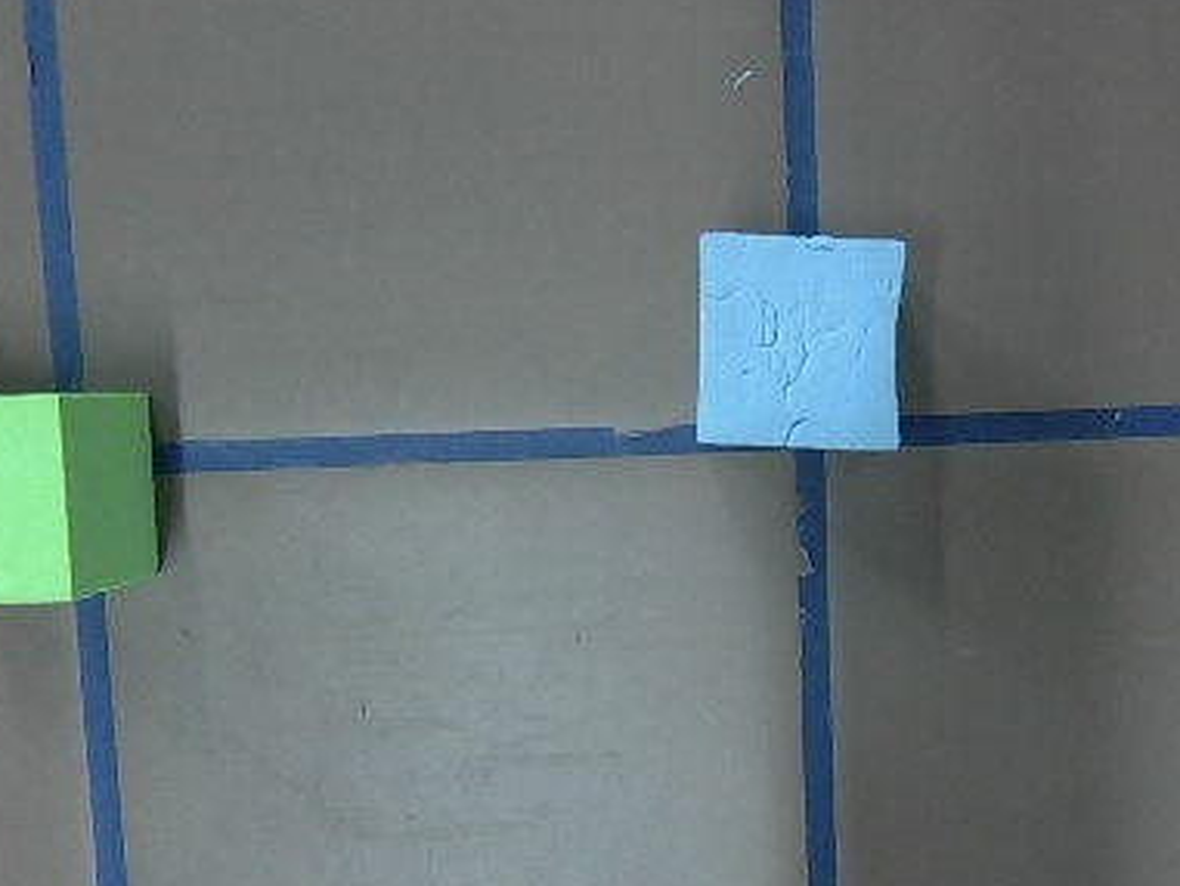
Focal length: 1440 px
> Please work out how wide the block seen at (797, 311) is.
54 mm, roughly.
